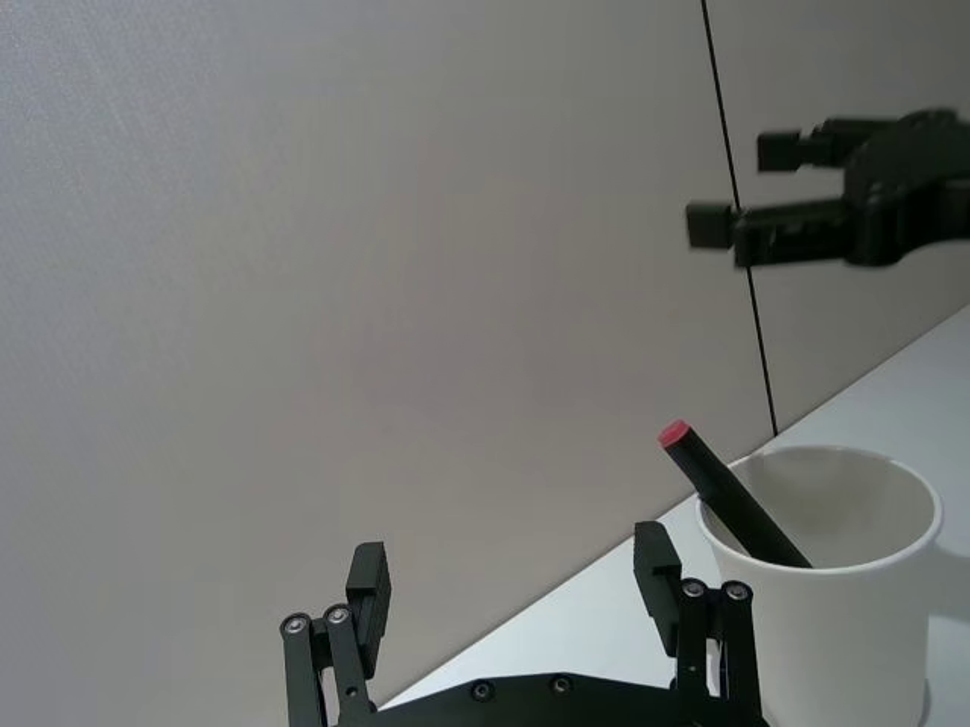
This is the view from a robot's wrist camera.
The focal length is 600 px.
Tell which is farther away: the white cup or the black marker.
black marker
